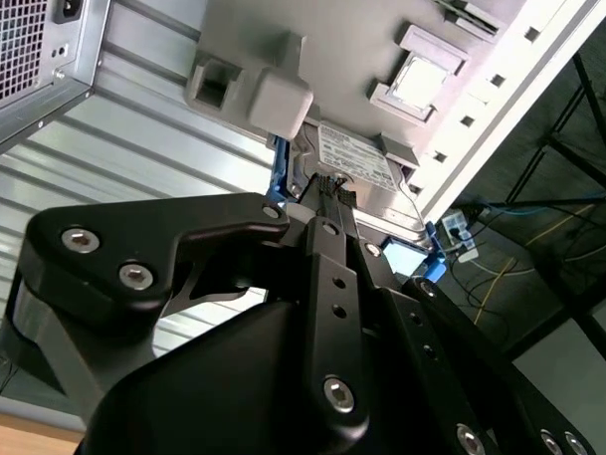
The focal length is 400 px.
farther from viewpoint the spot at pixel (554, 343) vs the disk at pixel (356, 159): The spot at pixel (554, 343).
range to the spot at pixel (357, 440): 0.061 meters.
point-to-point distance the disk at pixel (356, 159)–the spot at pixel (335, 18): 0.111 meters.
